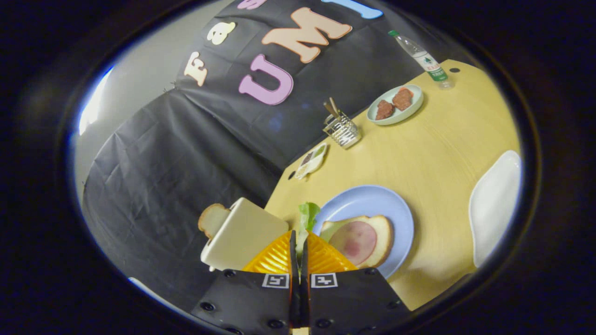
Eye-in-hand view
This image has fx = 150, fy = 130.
depth to the point at (409, 89): 0.326 meters
the blue plate located at (372, 204) depth from viewpoint: 0.225 meters
straight-line distance the point at (291, 194) to the blue plate located at (372, 204): 0.398 meters
the point at (281, 186) distance from the point at (240, 144): 0.532 meters
the point at (291, 194) distance from lens: 0.589 meters
